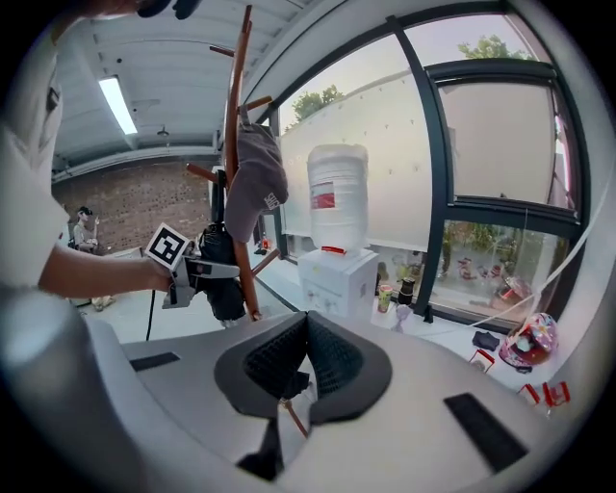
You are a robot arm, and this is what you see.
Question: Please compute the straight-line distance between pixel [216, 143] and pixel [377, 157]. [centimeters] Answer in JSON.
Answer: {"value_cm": 328.0}

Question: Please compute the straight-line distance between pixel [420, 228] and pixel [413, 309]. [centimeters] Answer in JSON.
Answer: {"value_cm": 55.5}

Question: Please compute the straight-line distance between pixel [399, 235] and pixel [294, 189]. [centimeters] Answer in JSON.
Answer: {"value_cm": 121.1}

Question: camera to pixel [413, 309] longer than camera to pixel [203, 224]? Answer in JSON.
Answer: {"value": false}

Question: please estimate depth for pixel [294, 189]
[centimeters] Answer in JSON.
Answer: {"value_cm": 161.4}

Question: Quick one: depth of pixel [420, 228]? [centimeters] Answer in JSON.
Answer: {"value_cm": 78.2}

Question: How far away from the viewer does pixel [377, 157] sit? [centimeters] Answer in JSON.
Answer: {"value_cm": 86.9}

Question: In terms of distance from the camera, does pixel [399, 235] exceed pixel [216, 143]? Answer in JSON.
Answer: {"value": false}

